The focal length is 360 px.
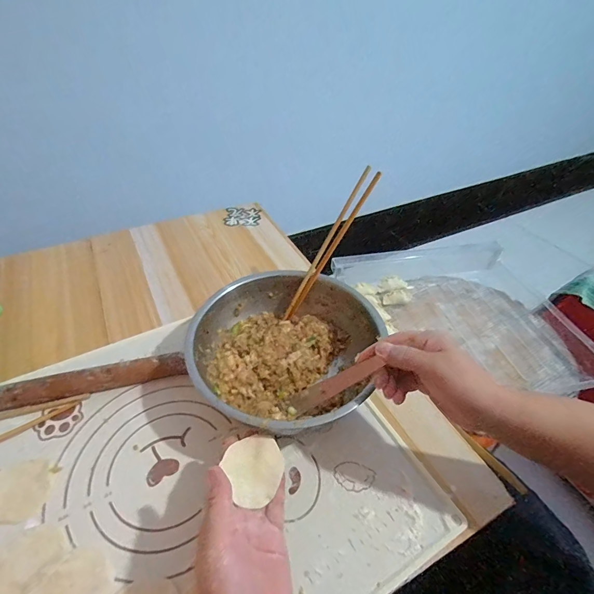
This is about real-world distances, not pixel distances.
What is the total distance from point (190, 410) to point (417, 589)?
1.098 feet

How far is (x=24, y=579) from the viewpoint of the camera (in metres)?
0.307

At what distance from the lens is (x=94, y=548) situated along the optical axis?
32.7 centimetres

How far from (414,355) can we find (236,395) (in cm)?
21.8

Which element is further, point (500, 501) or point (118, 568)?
point (500, 501)

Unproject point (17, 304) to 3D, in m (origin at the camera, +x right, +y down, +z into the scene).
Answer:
(-0.428, 0.011, 0.552)

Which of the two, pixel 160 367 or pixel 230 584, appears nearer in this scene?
pixel 230 584

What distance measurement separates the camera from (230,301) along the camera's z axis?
1.608ft

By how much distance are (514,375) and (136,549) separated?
584 mm

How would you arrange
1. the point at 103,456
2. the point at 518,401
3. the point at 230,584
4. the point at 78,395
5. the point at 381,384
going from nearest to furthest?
the point at 230,584
the point at 518,401
the point at 381,384
the point at 103,456
the point at 78,395

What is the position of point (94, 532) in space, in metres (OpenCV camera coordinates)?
(-0.189, 0.221, 0.337)

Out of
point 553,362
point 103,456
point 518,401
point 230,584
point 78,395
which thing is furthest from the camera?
point 553,362

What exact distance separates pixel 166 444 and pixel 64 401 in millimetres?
143

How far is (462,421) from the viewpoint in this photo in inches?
12.55

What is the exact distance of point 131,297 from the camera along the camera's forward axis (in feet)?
1.874

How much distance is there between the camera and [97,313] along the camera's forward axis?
545mm

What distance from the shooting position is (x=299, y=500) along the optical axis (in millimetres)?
364

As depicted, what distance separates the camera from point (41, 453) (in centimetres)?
38.6

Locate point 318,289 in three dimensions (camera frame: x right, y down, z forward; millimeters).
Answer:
(29, -11, 505)

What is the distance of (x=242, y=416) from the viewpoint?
0.345m

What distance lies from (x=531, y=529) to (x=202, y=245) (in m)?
0.645

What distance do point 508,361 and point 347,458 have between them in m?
0.378

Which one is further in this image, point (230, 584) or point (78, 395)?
point (78, 395)
